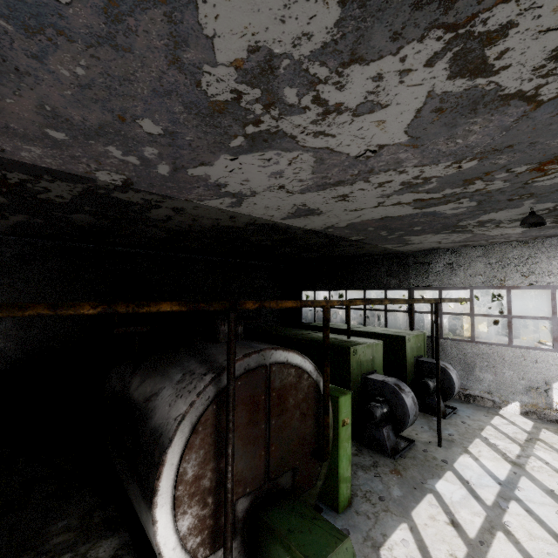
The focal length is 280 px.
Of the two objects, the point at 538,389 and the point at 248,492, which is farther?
the point at 538,389

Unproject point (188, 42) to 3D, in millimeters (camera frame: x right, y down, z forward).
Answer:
(-807, -2118, 2496)

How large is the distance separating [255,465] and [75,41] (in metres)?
5.69

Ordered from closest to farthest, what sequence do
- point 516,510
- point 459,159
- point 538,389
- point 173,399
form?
point 173,399, point 459,159, point 516,510, point 538,389

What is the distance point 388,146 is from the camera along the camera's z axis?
4.20 meters

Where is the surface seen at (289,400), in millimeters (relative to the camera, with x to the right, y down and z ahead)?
(181, 2195, 5035)

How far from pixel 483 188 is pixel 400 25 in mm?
4792

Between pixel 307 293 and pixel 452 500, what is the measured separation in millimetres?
25662

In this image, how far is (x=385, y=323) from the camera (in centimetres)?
1545

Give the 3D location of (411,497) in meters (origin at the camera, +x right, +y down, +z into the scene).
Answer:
(3.08, 5.06, 6.46)

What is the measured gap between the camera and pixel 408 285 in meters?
14.6

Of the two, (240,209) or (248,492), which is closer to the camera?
(248,492)

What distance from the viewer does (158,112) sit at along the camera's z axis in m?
3.46

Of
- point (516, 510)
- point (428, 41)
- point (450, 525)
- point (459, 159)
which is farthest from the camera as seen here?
point (516, 510)

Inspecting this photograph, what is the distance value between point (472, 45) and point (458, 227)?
25.5 feet

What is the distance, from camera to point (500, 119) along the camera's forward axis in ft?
11.7

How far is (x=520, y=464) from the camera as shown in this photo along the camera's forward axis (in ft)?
25.5

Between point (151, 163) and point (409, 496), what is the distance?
8.95m

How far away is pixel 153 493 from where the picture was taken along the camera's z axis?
11.7 feet

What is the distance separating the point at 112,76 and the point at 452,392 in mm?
13412

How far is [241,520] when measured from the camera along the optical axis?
4.35m

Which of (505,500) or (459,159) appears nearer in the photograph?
(459,159)

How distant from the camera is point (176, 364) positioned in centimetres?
502
